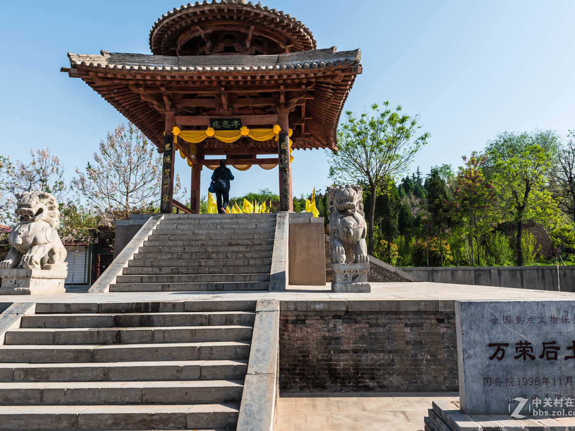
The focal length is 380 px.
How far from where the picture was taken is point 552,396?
112 inches

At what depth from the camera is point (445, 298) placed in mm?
4876

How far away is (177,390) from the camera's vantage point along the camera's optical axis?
137 inches

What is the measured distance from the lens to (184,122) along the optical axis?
10881 mm

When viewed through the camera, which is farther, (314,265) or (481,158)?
(481,158)

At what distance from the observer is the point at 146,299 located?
16.6 feet

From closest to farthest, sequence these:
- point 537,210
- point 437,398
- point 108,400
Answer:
point 108,400 < point 437,398 < point 537,210

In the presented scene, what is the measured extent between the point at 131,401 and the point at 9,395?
1155 mm

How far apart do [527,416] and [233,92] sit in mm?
9832

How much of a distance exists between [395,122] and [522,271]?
9131 mm

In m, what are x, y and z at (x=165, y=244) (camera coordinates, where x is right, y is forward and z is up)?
(-2.73, 8.52, -0.65)

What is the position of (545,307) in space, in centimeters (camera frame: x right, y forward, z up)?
(207, 296, -74)

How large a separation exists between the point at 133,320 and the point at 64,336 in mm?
724

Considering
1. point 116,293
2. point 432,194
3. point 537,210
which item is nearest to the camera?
point 116,293

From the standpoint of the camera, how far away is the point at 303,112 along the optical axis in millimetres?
11460

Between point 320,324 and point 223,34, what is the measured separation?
1059 centimetres

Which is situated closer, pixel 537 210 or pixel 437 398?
pixel 437 398

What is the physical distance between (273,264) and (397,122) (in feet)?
47.8

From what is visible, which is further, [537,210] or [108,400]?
[537,210]

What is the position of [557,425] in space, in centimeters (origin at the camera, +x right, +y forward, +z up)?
(192, 262, -149)

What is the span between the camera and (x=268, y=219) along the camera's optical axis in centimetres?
946

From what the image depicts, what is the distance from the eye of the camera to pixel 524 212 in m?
17.8

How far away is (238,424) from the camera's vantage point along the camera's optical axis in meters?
3.04
